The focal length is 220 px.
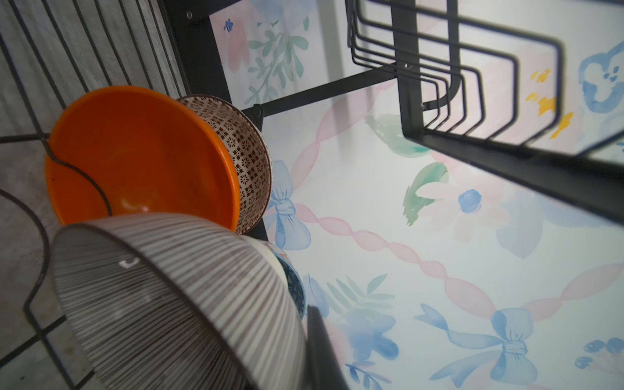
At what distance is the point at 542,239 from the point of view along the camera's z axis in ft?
0.94

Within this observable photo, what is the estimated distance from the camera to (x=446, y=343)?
36.0cm

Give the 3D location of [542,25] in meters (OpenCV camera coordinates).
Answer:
(0.254, -0.163, 0.225)

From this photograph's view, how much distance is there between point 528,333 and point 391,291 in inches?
7.95

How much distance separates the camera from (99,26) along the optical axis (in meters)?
0.17

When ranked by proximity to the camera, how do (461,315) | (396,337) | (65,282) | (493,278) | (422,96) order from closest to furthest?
(65,282), (422,96), (493,278), (461,315), (396,337)

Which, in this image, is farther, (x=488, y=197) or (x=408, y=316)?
(x=408, y=316)

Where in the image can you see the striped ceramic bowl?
(162, 304)

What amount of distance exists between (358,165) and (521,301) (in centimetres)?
30.1

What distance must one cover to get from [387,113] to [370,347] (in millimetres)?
375

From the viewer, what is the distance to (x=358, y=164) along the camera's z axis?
0.30 meters

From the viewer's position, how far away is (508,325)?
1.081 feet

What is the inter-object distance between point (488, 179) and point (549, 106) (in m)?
0.09

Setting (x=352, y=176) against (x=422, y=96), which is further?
(x=352, y=176)

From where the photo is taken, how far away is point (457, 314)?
341 mm

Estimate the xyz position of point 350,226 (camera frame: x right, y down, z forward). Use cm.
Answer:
(8.4, 4.4, 33.3)

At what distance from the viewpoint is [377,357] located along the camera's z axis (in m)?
0.40

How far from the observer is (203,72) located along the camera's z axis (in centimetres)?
22.8
